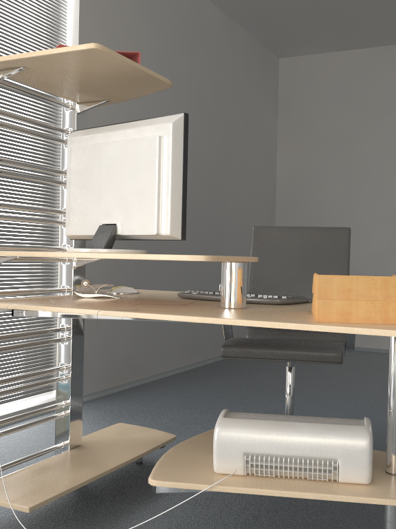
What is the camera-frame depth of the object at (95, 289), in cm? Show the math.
Edge pixels: (73, 292), (116, 294)
Actual size across the view ~ 16.0 cm
Apparent size = sqrt((116 - 73)**2 + (294 - 292)**2) = 43 px
Focal length ~ 610 px
Depth = focal length * actual size / apparent size = 610 * 16.0 / 43 = 227.0 cm
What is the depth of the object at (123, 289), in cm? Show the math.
Edge pixels: (107, 292), (139, 292)
Actual size across the view ~ 12.7 cm
Apparent size = 139 - 107 = 32 px
Depth = focal length * actual size / apparent size = 610 * 12.7 / 32 = 242.1 cm
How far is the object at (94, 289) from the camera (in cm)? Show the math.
Edge pixels: (73, 293), (116, 294)
Actual size across the view ~ 15.7 cm
Apparent size = sqrt((116 - 73)**2 + (294 - 293)**2) = 43 px
Depth = focal length * actual size / apparent size = 610 * 15.7 / 43 = 222.7 cm
